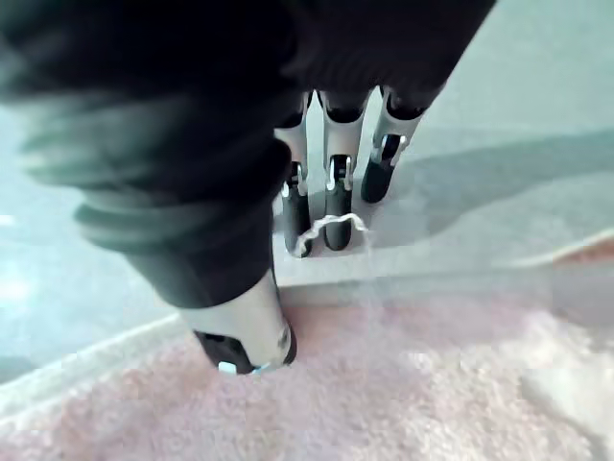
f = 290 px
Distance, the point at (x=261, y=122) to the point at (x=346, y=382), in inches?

About 3.7in.

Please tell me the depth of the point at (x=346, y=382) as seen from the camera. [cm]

About 10.7cm.

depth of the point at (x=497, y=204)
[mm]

About 143mm.

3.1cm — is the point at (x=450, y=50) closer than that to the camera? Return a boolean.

False

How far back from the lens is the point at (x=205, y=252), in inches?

About 2.4in.

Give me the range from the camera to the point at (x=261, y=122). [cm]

About 5.9cm.

